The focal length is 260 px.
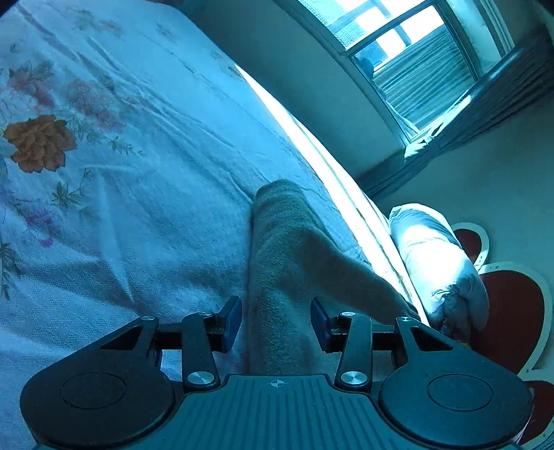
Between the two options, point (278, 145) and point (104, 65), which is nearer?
point (104, 65)

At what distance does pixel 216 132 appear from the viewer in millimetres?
311

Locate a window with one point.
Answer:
(410, 55)

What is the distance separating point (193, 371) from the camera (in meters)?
0.062

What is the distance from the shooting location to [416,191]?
1674 millimetres

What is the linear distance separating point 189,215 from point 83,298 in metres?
0.105

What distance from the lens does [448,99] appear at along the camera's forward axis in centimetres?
154.1

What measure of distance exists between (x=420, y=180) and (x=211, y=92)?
1.660 metres

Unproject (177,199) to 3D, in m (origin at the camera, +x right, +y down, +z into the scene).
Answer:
(-0.075, -0.020, 0.188)

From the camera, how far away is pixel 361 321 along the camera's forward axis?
0.093 metres

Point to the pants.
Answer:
[281,264]

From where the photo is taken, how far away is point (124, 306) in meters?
0.109

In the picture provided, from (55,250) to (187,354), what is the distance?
8.9 cm

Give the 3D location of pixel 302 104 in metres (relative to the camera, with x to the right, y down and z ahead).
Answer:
(0.142, -0.688, 1.368)

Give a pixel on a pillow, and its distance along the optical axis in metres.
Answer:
(438,264), 0.797 metres

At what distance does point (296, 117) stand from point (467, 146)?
4.076ft

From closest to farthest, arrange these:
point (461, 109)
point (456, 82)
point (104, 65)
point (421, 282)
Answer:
point (104, 65), point (421, 282), point (461, 109), point (456, 82)

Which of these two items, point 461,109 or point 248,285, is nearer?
point 248,285

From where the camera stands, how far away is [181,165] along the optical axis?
215mm

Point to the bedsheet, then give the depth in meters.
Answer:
[138, 166], 0.174 meters

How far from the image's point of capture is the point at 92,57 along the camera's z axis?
0.189 meters
